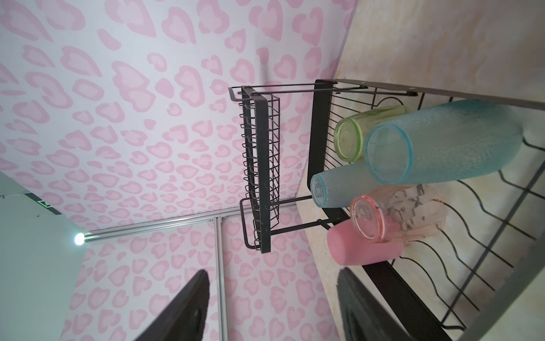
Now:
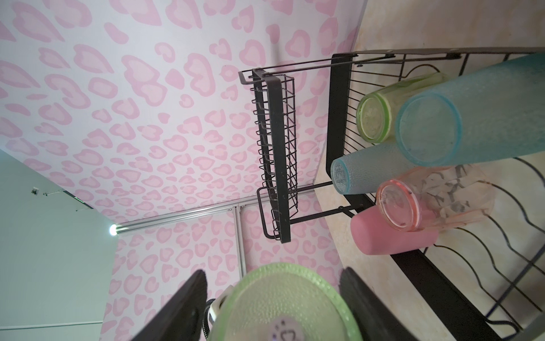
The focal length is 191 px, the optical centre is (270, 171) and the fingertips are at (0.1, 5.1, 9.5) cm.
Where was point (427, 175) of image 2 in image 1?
[394, 192]
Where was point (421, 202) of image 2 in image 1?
[388, 216]
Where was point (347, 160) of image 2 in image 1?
[325, 176]
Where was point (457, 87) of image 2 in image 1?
[410, 121]
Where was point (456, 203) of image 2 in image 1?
[415, 218]
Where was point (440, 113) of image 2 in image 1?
[398, 140]
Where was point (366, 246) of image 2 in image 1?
[341, 257]
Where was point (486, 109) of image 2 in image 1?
[431, 140]
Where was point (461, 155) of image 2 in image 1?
[413, 177]
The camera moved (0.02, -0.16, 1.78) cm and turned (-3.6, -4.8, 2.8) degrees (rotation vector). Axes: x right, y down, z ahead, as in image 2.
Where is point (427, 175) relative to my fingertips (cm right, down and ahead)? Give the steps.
Same point in image 1: (394, 192)
Lens distortion: small
Corrected for the turn = (394, 192) rotated by (3.6, 4.8, -2.8) degrees = (418, 174)
Shift in x = 418 - 427 = -9 px, too small to triangulate
Estimated depth ≈ 22.7 cm
Right of the camera = (x - centre x) × depth / focal length = (427 - 270) × 22.7 / 191 = 18.7 cm
Down from the camera = (y - centre y) × depth / focal length = (175 - 171) × 22.7 / 191 = 0.5 cm
Offset = (right, down, depth) - fingertips = (18.7, 0.5, 22.7) - (0.1, 5.1, 9.5) = (18.6, -4.6, 13.2) cm
Would closing now pinch that exact spot? no
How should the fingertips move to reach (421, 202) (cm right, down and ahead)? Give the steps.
Same point in image 1: (388, 216)
Lens distortion: small
Corrected for the turn = (388, 216) rotated by (3.6, 4.8, -2.8) degrees = (412, 199)
Shift in x = 412 - 421 = -9 px, too small to triangulate
Estimated depth ≈ 21.2 cm
Right of the camera ≈ 16.9 cm
Down from the camera ≈ 3.2 cm
Offset = (right, down, depth) - fingertips = (16.9, 3.2, 21.2) - (0.1, 5.1, 9.5) = (16.8, -1.9, 11.7) cm
Would closing now pinch that exact spot? no
